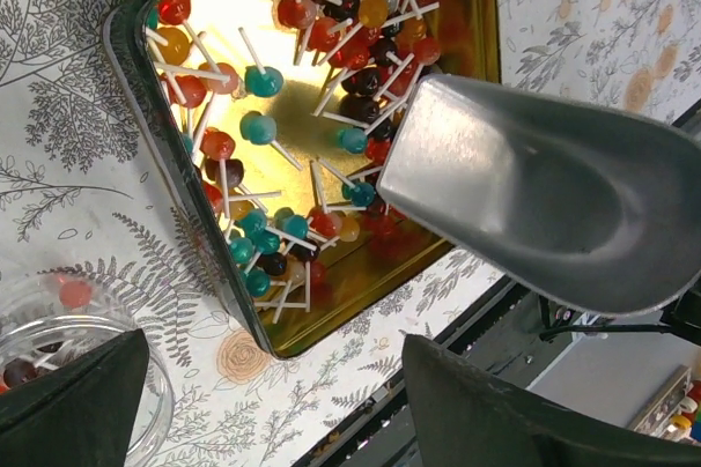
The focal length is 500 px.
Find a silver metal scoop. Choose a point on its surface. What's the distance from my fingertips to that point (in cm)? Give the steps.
Where the fingertips would meet: at (270, 345), depth ≈ 14.9 cm
Silver metal scoop: at (569, 187), depth ≈ 22.0 cm
Forward = object depth - fingertip depth = 22.0 - 14.9 = 7.1 cm
Right of the fingertips ≈ 13.2 cm
Down from the fingertips ≈ -6.1 cm
Distance = √(forward² + right² + down²) = √(7.1² + 13.2² + (-6.1)²) = 16.2 cm
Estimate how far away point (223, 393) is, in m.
0.310
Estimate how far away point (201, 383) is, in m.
0.298
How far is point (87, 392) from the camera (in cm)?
10.8
